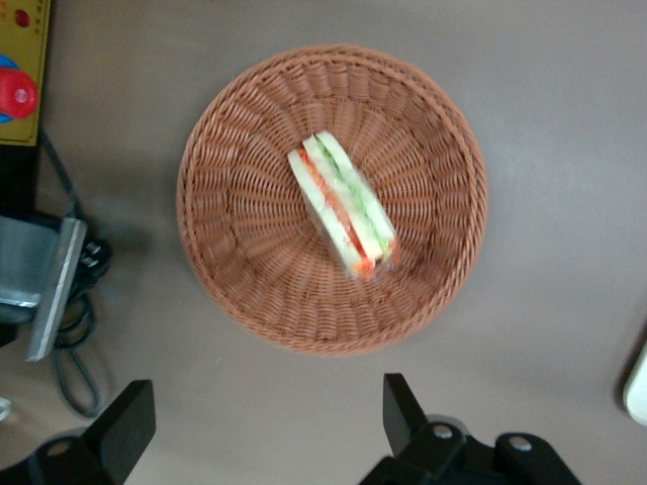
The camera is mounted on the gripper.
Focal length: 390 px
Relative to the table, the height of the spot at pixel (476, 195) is six centimetres.
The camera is forty-two centimetres above the table.
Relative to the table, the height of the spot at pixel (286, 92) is three centimetres.
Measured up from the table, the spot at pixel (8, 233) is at seven centimetres.
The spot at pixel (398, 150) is two centimetres above the table.
